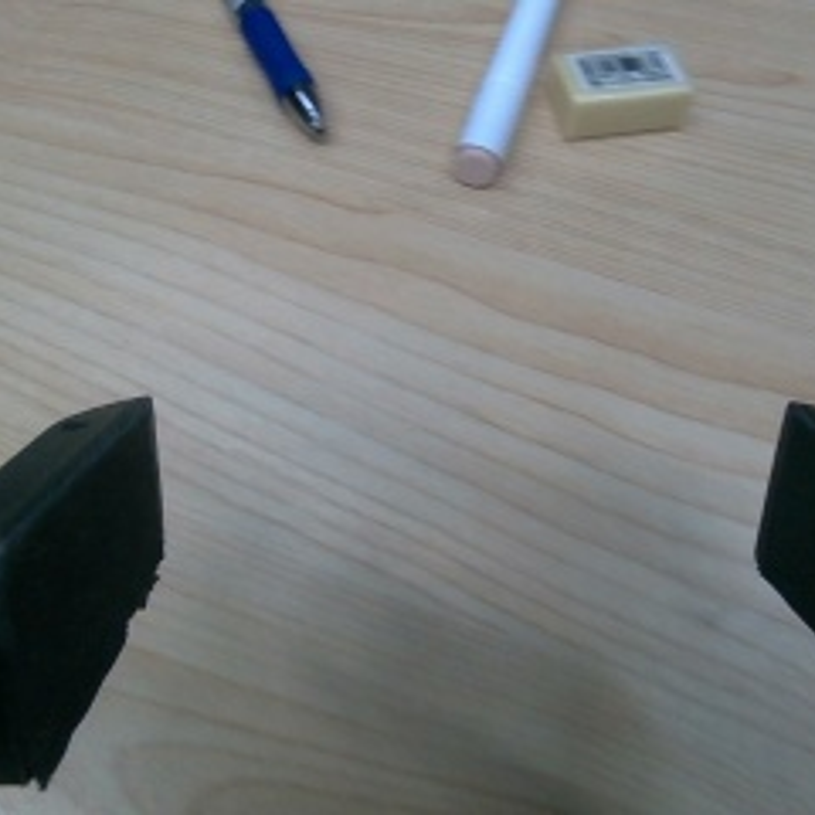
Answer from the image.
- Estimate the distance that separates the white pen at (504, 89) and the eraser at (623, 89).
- 30 millimetres
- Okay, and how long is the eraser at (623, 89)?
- 36 millimetres
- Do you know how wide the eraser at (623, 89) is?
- 24 millimetres
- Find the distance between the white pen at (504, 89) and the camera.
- 191 millimetres
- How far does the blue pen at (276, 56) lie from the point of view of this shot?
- 204 millimetres
